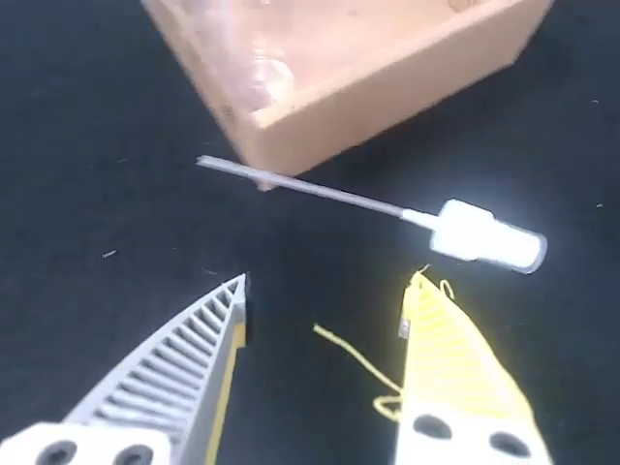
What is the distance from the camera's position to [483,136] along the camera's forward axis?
9.12 inches

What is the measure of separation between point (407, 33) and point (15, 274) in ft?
0.801

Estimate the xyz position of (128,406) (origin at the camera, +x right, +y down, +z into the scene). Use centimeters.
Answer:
(-3.2, 3.4, 8.4)

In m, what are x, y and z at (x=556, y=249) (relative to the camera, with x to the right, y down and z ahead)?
(0.123, 0.010, 0.211)

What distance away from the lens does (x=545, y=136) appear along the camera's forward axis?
0.233 metres

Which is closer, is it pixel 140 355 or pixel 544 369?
pixel 140 355

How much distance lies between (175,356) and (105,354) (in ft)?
0.357

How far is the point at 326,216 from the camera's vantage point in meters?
0.213

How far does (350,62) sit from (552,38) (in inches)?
4.84

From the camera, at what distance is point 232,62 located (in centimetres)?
24.9

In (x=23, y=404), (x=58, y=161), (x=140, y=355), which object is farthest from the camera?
(x=58, y=161)

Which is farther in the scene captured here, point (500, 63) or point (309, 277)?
point (500, 63)

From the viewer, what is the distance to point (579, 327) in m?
0.197

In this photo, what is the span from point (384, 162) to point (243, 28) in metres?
0.118

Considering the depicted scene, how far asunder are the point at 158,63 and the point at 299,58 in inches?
3.25

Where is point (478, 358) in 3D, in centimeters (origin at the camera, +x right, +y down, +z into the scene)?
(3.9, 2.8, 9.6)

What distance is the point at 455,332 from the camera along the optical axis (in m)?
0.107

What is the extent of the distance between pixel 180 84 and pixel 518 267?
0.201 metres

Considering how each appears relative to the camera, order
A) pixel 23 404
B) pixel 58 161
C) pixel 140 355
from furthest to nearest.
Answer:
pixel 58 161 > pixel 23 404 > pixel 140 355

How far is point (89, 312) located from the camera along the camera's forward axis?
0.196 meters

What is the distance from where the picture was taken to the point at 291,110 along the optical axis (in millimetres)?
168

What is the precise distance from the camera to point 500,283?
0.667 ft

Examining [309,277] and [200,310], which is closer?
[200,310]
